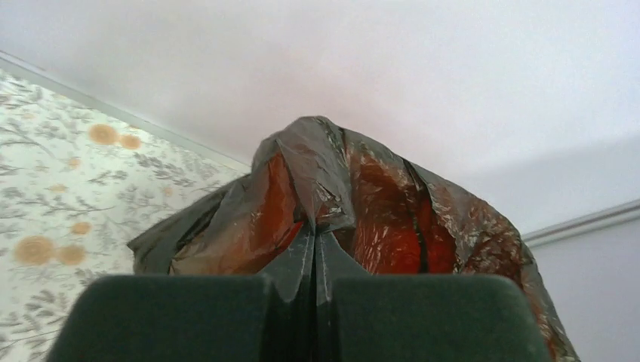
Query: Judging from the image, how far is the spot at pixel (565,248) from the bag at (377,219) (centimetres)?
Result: Around 69.4 cm.
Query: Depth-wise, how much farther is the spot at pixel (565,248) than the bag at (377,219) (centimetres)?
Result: Around 45.3 cm.
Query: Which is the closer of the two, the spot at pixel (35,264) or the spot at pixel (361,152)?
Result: The spot at pixel (361,152).
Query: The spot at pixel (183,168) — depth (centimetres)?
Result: Around 58.5 cm.
